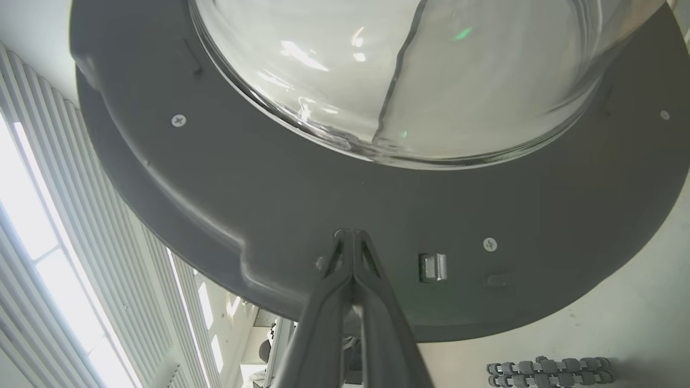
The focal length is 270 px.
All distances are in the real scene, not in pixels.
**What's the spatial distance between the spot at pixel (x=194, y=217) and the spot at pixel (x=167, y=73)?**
Close to 6.7 cm.

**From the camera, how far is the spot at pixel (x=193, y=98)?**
Somewhere near 11.7 cm.

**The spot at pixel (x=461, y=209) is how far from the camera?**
About 11.6 cm from the camera.

